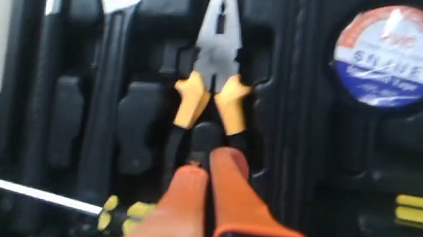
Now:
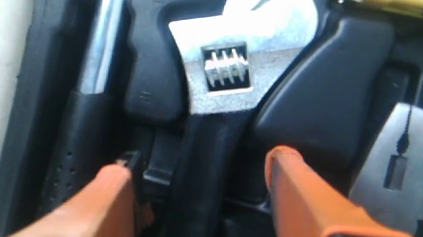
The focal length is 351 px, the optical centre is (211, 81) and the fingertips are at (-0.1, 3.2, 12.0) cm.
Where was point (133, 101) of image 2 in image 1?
[74, 14]
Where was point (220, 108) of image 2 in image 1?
[119, 7]
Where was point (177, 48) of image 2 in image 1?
out of view
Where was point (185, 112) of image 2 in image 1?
[102, 13]
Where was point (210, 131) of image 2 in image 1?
[116, 22]
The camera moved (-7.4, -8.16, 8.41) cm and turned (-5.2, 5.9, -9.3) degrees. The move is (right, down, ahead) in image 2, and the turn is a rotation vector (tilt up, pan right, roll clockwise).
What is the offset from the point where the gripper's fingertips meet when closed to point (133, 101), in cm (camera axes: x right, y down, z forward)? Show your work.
Same point in image 1: (74, 14)
Lens distortion: small
Corrected for the turn = (74, 14) rotated by (5.2, -5.9, 9.3) degrees = (43, -50)
Shift in y = -50 - 101 = -151 px
Pixels from centre = -50 - 81 = -131 px
Depth = (focal length * move down - pixels from centre * move ahead) / shift = (351 * (-8.16) - (-131) * 8.41) / (-151) = (-2864.16 - (-1101.71)) / (-151) = -1762.45 / (-151) = 11.7 cm
Right of the camera = (x - centre x) * depth / focal length = (133 - 211) * 11.7 / 351 = -2.6 cm
Down from the camera = (y - centre y) * depth / focal length = (101 - 81) * 11.7 / 351 = 0.7 cm
From the fingertips = (right, down, depth) - fingertips = (-2.6, 0.7, 11.7) - (-0.1, 3.2, 12.0) = (-2.5, -2.5, -0.3) cm
Between the fingers? no
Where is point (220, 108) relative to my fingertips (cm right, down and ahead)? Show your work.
Same point in image 1: (119, 7)
Lens distortion: small
Corrected for the turn = (119, 7) rotated by (5.2, -5.9, 9.3) degrees = (93, -48)
Shift in y = -48 - 108 = -156 px
Pixels from centre = -48 - 81 = -129 px
Depth = (focal length * move down - pixels from centre * move ahead) / shift = (351 * (-8.16) - (-129) * 8.41) / (-156) = (-2864.16 - (-1084.89)) / (-156) = -1779.27 / (-156) = 11.4 cm
Right of the camera = (x - centre x) * depth / focal length = (220 - 211) * 11.4 / 351 = 0.3 cm
Down from the camera = (y - centre y) * depth / focal length = (108 - 81) * 11.4 / 351 = 0.9 cm
From the fingertips = (right, down, depth) - fingertips = (0.3, 0.9, 11.4) - (-0.1, 3.2, 12.0) = (0.4, -2.3, -0.6) cm
Between the fingers? no
